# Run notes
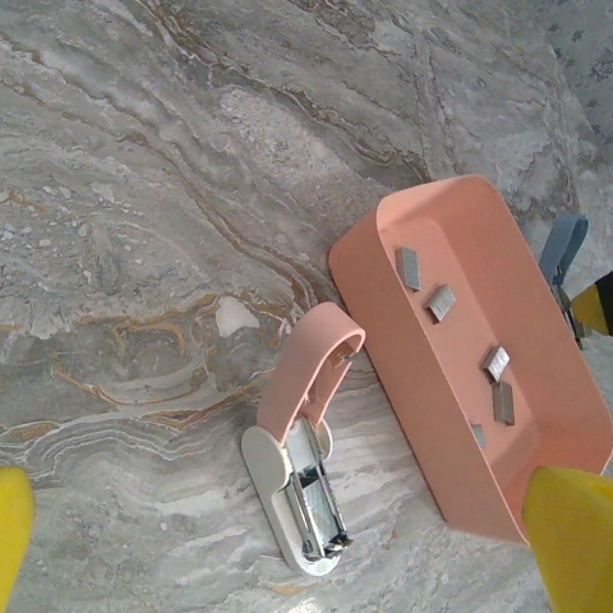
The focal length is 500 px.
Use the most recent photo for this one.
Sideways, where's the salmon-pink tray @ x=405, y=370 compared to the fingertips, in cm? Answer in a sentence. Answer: Lining my fingers up with the salmon-pink tray @ x=405, y=370 takes a sideways move of 6.2 centimetres right.
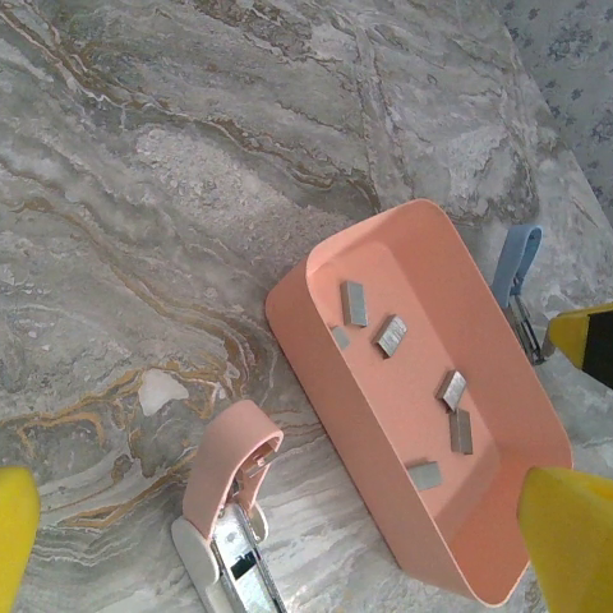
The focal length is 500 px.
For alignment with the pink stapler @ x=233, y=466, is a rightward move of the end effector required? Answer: No.
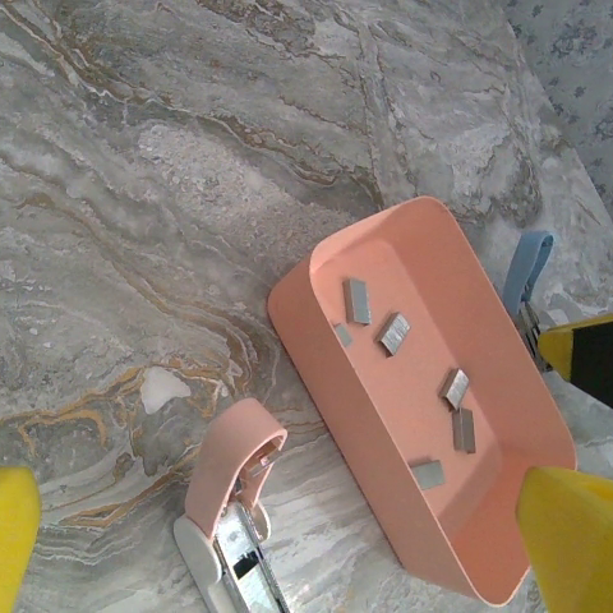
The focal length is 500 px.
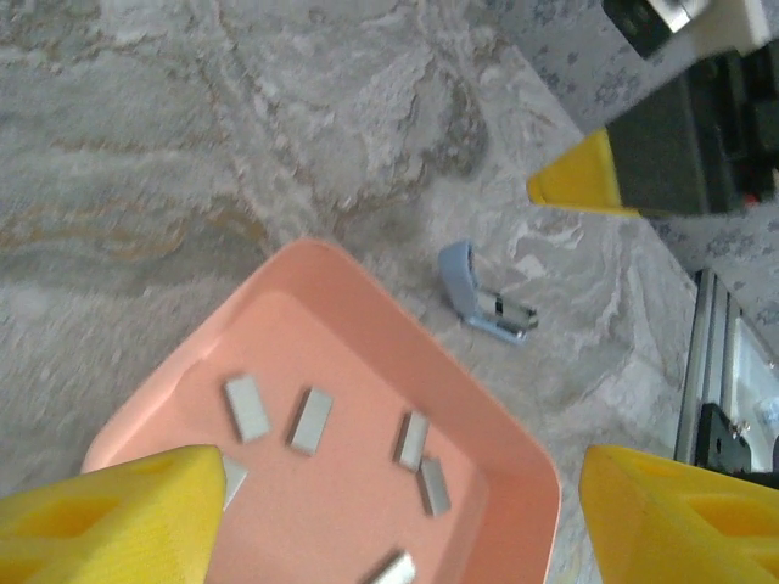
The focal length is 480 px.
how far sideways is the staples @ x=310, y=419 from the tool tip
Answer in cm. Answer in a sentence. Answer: The TCP must translate sideways to align with the staples @ x=310, y=419, by 4.0 centimetres left.
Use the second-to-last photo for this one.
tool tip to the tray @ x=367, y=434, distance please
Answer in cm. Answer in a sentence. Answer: The gap from the gripper tips to the tray @ x=367, y=434 is around 13.6 centimetres.
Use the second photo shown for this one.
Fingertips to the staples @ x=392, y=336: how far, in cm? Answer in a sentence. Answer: The Euclidean distance from the gripper fingertips to the staples @ x=392, y=336 is 20.8 centimetres.
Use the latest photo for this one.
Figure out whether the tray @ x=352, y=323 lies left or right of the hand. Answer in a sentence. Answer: Relative to the end effector, the tray @ x=352, y=323 falls on the left.
